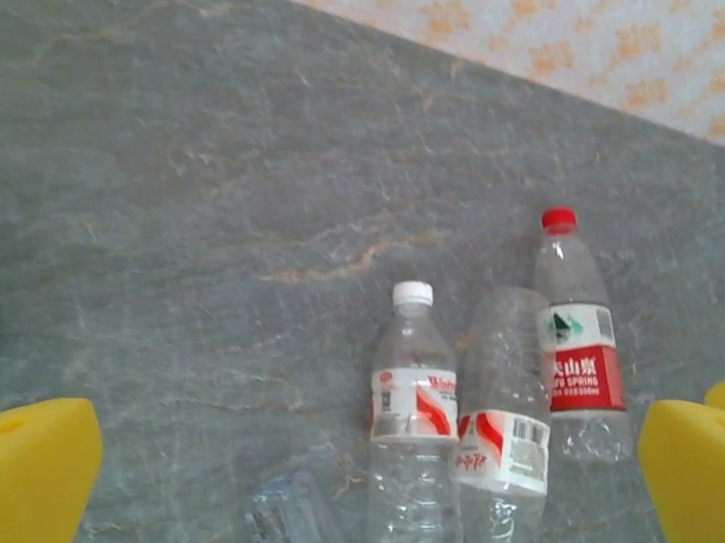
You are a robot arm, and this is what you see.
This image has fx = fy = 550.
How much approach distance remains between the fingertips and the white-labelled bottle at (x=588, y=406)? About 265 millimeters.
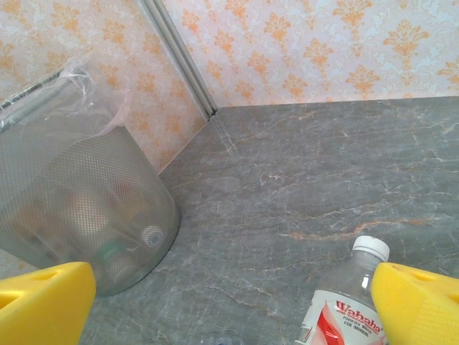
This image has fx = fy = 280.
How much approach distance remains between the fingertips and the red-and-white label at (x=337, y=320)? About 76 millimeters.
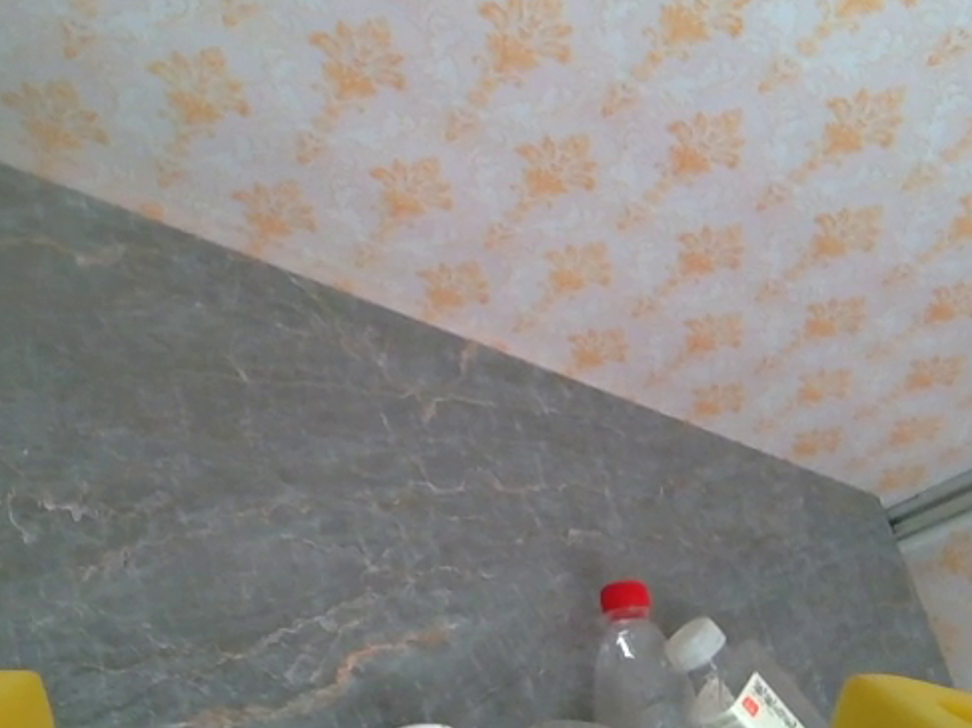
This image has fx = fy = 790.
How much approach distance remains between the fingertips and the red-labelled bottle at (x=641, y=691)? About 282 millimeters.
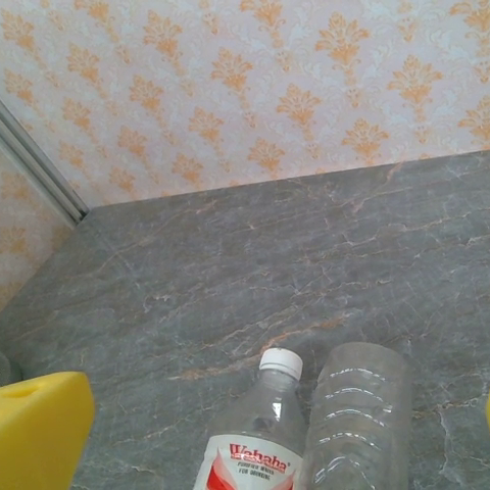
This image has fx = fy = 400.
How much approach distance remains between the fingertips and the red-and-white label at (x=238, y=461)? About 83 millimeters.
